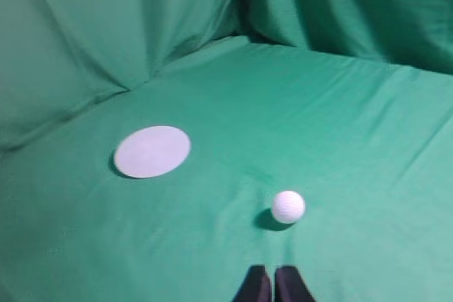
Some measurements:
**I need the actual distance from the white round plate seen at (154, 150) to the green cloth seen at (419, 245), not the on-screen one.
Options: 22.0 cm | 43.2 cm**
43.2 cm

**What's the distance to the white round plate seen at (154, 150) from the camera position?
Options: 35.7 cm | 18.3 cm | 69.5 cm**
69.5 cm

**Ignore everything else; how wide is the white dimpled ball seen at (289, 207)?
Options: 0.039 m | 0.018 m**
0.039 m

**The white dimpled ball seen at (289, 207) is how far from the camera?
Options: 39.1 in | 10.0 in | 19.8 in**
19.8 in

